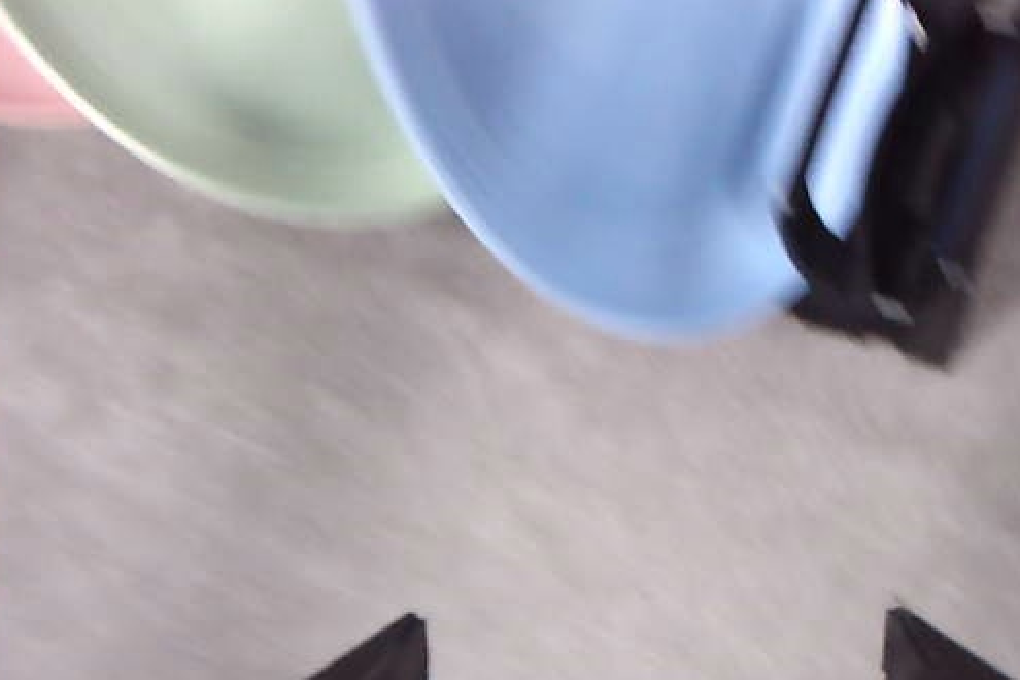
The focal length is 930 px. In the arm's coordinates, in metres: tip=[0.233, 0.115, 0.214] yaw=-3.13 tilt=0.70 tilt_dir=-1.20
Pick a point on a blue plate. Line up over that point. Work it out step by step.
Blue plate: at (592, 112)
Spot straight below the gripper: (815, 667)
Offset right in the picture ≈ -0.054 m
Offset up in the picture ≈ 0.163 m
Picture right, in the arm's axes = (cos(yaw), sin(yaw)) = (cos(-3.13), sin(-3.13)) = (-1.000, -0.012)
Picture up, in the arm's axes = (-sin(yaw), cos(yaw)) = (0.012, -1.000)
Move = offset right × picture right + offset up × picture up = -0.054 × (-1.000, -0.012) + 0.163 × (0.012, -1.000) = (0.056, -0.162) m
Goal = tip + move = (0.233, 0.115) + (0.056, -0.162) = (0.289, -0.047) m
Distance to move = √(0.056² + (-0.162)²) = 0.171 m
Lined up already (within 0.02 m)? 0.171 ≥ 0.02, so no
